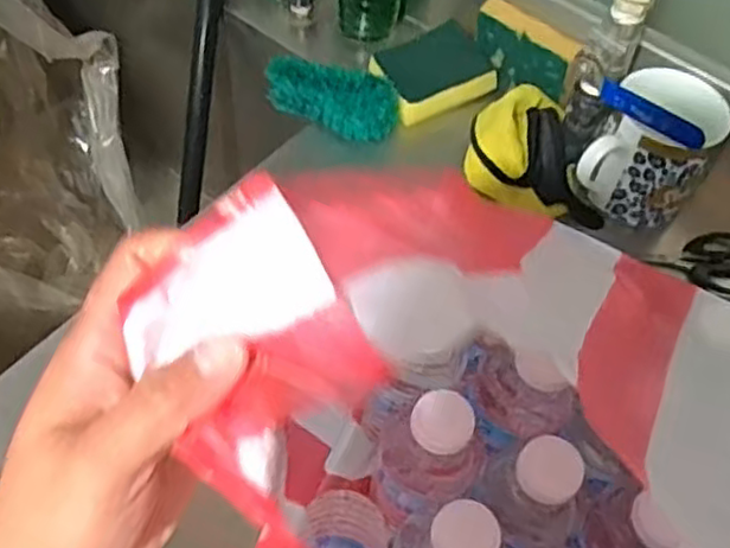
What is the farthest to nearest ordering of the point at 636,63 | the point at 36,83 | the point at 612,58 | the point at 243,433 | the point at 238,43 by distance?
the point at 36,83 → the point at 238,43 → the point at 636,63 → the point at 612,58 → the point at 243,433

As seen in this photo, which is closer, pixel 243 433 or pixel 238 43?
pixel 243 433

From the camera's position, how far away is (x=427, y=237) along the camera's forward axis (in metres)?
0.259

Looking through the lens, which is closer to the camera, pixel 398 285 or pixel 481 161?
pixel 398 285

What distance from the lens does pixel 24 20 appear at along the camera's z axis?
2.901ft

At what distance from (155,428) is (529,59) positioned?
576 millimetres

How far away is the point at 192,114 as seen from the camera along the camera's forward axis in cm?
83.1

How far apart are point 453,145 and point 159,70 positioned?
525mm

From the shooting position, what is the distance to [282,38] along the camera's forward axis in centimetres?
82.1

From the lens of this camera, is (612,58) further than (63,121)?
No

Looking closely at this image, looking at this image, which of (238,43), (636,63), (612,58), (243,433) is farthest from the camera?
(238,43)

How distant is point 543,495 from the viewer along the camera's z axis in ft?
1.257

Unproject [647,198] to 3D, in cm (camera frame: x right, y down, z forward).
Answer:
(23.2, -6.2, 65.0)

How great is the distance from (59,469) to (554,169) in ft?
1.745

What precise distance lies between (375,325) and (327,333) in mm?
13

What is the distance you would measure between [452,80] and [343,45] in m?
0.133

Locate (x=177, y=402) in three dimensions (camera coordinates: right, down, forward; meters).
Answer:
(-0.055, 0.037, 0.228)

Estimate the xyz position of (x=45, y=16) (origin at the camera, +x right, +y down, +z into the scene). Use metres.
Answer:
(-0.369, -0.297, 0.906)

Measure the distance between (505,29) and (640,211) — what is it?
0.687 feet

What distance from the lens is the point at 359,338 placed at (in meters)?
0.216

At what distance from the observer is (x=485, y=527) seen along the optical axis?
0.369 metres

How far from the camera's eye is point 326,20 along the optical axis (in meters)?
0.810

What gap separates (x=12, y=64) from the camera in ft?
3.213
